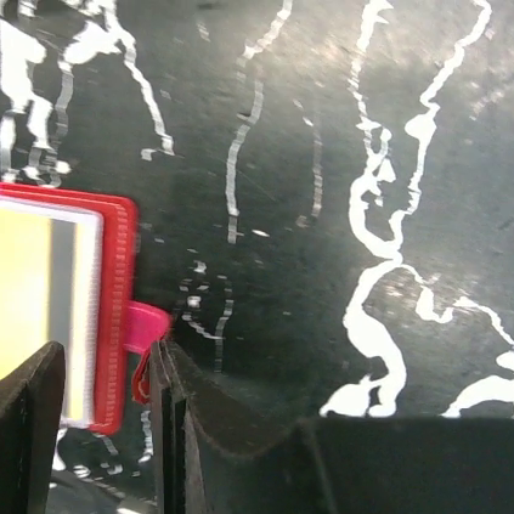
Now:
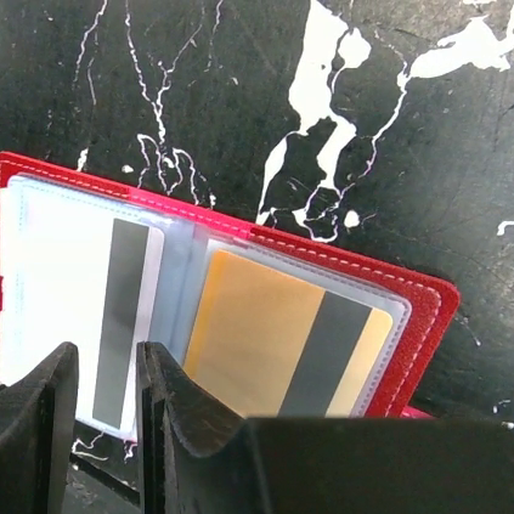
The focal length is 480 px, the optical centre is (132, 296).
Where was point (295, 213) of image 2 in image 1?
[26, 169]
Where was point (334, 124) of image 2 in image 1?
[33, 101]
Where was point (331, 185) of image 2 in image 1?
[44, 145]
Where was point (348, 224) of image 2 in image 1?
[62, 171]
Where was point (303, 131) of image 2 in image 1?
[18, 110]
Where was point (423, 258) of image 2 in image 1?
[110, 185]
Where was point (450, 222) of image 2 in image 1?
[118, 157]
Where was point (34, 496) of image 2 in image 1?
on the gripper
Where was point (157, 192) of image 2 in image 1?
out of view
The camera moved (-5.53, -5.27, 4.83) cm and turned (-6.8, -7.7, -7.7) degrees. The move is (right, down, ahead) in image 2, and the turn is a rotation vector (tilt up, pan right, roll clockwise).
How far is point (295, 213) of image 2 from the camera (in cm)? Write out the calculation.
In image 1: (26, 169)
Lens distortion: small
With the camera's turn undone = (26, 169) rotated by (6.8, 7.7, 7.7) degrees = (111, 100)
Shift in x = 111 − 295 = -184 px
Pixels from centre = 111 − 132 = -21 px
Depth = (focal length × move right − pixels from centre × move ahead) ÷ shift = (480 × (-5.53) − (-21) × 4.83) ÷ (-184) = (-2654.4 − (-101.43)) ÷ (-184) = -2552.97 ÷ (-184) = 13.9 cm
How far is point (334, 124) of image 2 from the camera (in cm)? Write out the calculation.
In image 1: (33, 101)
Lens distortion: small
With the camera's turn undone = (33, 101) rotated by (6.8, 7.7, 7.7) degrees = (127, 27)
Shift in x = 127 − 334 = -207 px
Pixels from centre = 127 − 132 = -5 px
Depth = (focal length × move right − pixels from centre × move ahead) ÷ shift = (480 × (-5.53) − (-5) × 4.83) ÷ (-207) = (-2654.4 − (-24.15)) ÷ (-207) = -2630.25 ÷ (-207) = 12.7 cm
